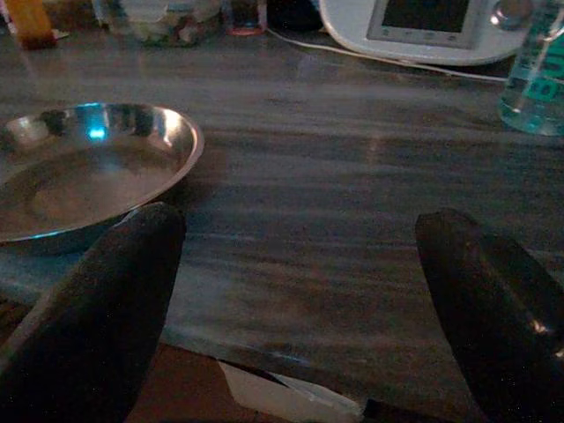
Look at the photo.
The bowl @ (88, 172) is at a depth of 234 mm.
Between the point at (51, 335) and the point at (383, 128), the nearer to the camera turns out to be the point at (51, 335).
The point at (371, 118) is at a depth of 310 mm.
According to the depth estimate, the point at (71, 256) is 176 mm from the camera.
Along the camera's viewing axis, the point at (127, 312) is 66 mm out.
